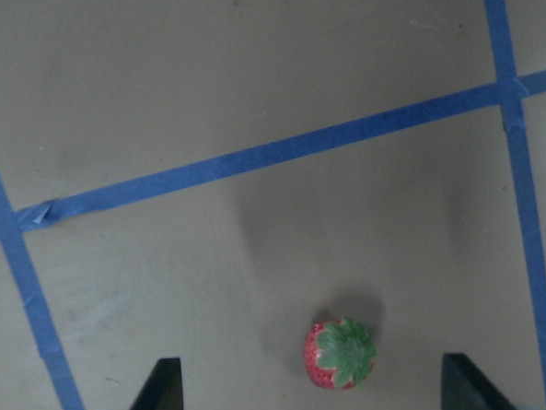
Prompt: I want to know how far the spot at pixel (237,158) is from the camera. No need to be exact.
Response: 0.19 meters

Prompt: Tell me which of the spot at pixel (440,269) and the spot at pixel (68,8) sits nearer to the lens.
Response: the spot at pixel (68,8)

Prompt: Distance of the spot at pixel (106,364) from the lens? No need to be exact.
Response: 0.20 meters

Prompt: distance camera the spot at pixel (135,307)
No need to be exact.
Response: 0.20 meters

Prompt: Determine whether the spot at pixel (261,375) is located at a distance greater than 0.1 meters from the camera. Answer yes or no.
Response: yes

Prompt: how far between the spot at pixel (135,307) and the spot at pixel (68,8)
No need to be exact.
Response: 0.13 meters

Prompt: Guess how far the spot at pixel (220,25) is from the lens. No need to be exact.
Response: 0.19 meters

